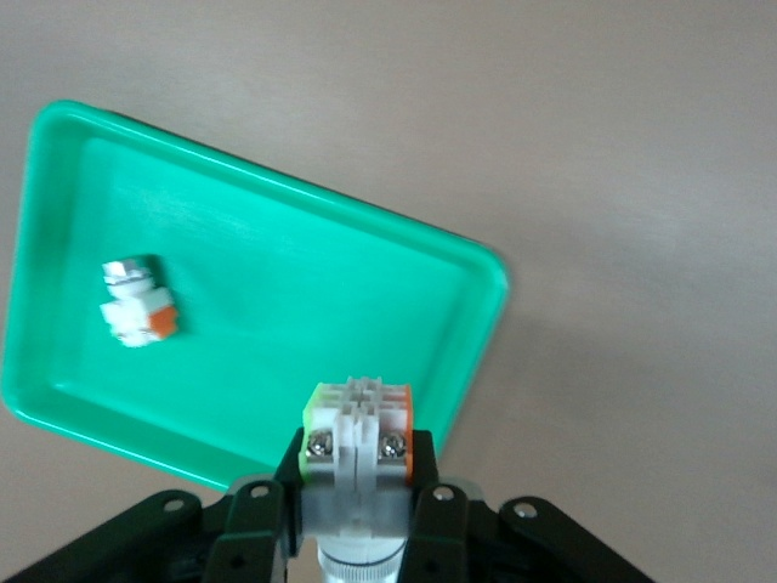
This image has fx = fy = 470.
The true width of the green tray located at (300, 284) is 13 in.
